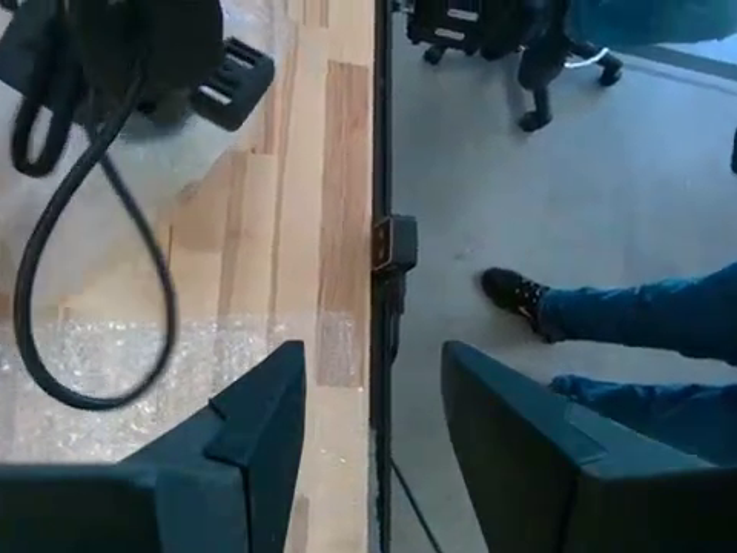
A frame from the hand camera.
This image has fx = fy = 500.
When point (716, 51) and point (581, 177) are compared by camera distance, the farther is point (716, 51).
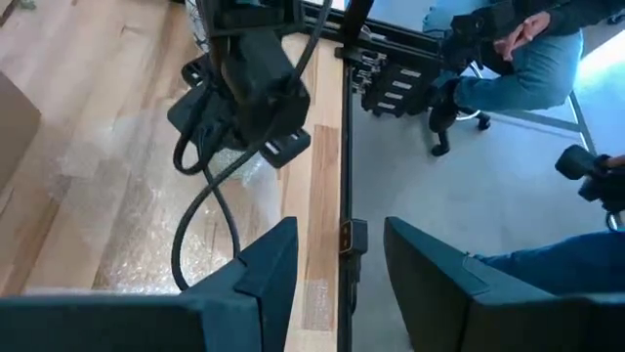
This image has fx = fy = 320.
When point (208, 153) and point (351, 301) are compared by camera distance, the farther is point (351, 301).
